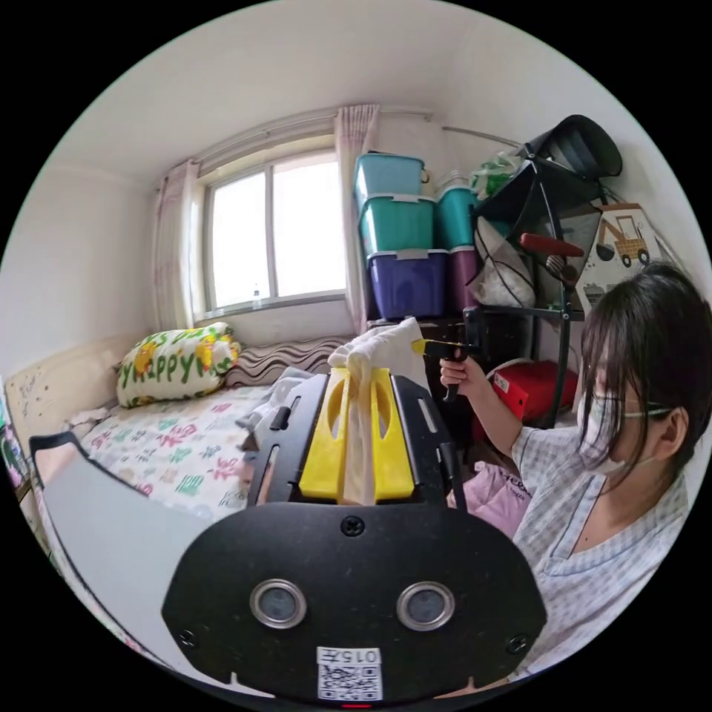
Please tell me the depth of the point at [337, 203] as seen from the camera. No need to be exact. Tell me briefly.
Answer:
The depth at the point at [337, 203] is 5 ft.
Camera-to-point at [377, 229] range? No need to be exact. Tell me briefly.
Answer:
The depth at the point at [377, 229] is 3 ft.
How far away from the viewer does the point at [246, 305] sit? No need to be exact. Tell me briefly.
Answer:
The depth of the point at [246, 305] is 6 ft.
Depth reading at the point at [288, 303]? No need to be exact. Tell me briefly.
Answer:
The point at [288, 303] is at a depth of 6 ft.
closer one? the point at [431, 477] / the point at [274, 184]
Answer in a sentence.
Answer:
Looking at the point at [431, 477] and the point at [274, 184], what sits nearer the lens is the point at [431, 477].
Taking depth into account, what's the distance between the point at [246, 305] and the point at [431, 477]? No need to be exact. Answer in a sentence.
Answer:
The straight-line distance between the point at [246, 305] and the point at [431, 477] is 7 ft.
